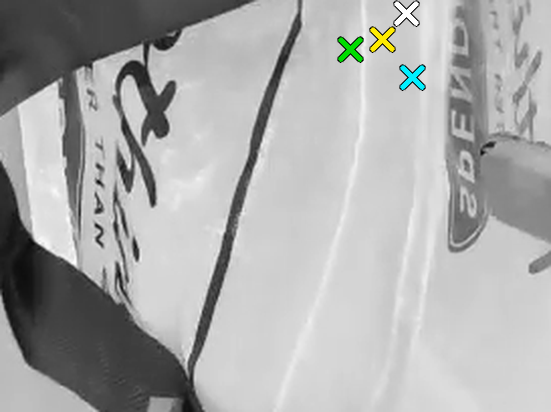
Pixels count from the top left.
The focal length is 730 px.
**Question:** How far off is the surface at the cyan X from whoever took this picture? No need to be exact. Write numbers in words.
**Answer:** three inches

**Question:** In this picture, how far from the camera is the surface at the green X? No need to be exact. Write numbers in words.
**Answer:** four inches

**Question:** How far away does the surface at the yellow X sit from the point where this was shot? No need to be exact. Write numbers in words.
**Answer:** three inches

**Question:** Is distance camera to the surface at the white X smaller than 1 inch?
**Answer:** no

